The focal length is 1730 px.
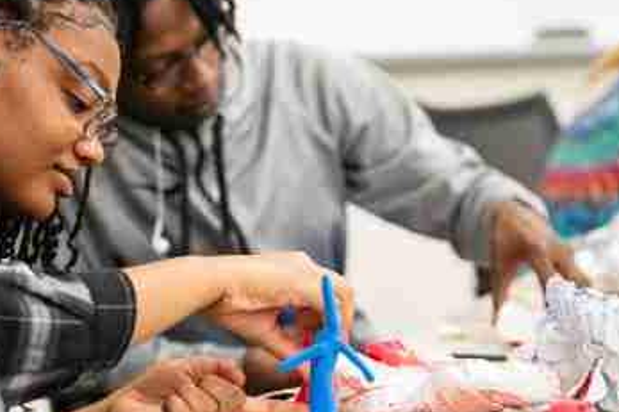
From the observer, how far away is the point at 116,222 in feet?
7.31

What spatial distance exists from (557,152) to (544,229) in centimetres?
83

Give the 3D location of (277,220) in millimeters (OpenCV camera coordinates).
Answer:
(-43, 19, 2332)

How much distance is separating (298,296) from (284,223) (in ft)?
2.80

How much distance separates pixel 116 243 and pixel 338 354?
36.9 inches

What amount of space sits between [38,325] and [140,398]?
148 millimetres

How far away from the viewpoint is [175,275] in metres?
1.44

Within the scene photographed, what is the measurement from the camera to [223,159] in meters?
2.29

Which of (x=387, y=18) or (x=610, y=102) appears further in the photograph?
(x=387, y=18)

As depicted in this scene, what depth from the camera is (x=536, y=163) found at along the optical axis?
322 cm

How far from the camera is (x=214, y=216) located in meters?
2.27

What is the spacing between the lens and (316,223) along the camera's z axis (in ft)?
7.74

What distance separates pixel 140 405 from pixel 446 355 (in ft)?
1.54

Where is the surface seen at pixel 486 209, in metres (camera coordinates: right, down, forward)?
(0.23, 0.00, 2.24)

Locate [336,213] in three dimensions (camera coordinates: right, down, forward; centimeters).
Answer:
(4, 1, 238)

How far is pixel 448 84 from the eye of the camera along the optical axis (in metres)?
4.05

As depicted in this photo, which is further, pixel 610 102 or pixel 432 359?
pixel 610 102

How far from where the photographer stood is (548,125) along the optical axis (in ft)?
10.8

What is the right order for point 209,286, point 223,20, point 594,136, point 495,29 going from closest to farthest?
1. point 209,286
2. point 223,20
3. point 594,136
4. point 495,29

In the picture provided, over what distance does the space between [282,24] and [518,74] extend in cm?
56

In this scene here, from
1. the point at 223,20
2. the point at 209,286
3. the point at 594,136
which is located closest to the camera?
the point at 209,286

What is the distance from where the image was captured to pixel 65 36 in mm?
1461

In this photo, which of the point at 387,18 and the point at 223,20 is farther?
the point at 387,18
